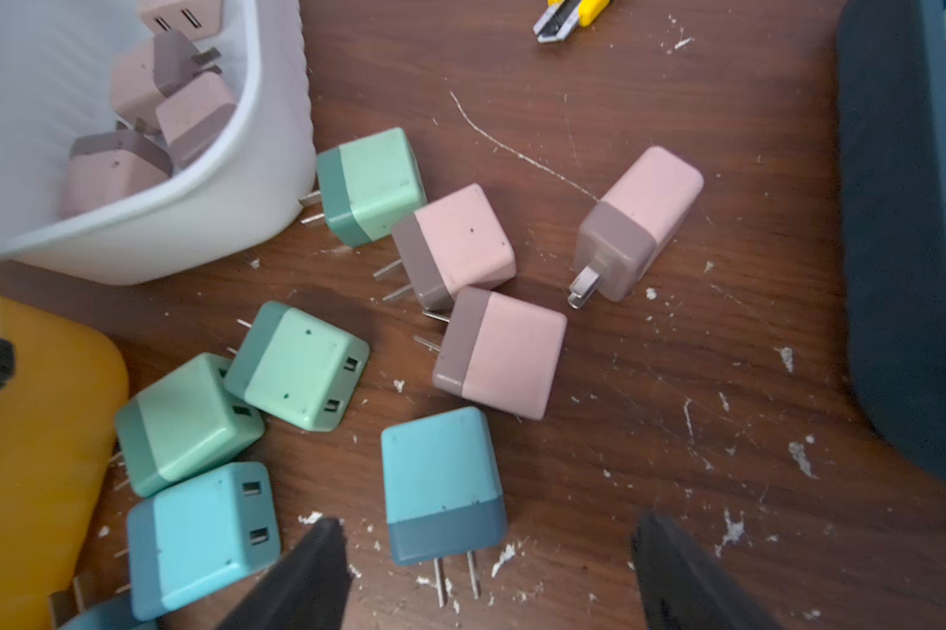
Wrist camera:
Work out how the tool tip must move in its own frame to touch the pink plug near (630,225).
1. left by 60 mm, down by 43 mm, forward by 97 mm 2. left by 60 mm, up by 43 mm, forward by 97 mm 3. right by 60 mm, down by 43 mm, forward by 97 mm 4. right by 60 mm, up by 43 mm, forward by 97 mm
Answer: 4
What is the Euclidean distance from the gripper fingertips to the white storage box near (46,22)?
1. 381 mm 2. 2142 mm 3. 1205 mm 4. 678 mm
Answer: 1
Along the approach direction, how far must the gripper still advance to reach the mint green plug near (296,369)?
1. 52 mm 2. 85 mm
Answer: 2
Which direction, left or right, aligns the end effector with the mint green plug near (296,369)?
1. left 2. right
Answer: 1
